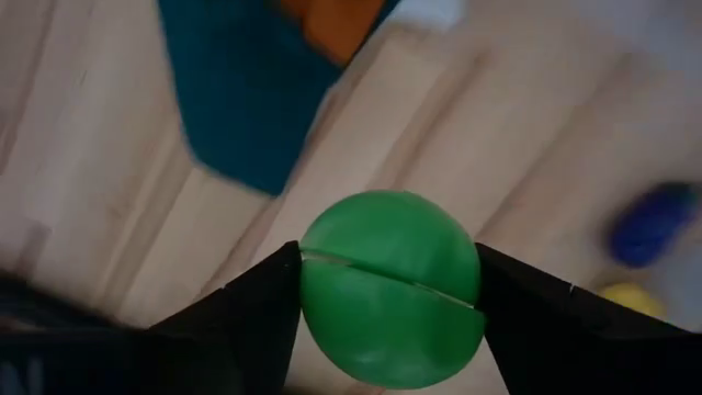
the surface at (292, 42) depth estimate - 21.1 centimetres
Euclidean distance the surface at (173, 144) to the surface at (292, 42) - 11.2 centimetres
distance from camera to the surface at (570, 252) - 28.2 centimetres
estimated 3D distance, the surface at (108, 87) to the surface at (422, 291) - 25.7 centimetres
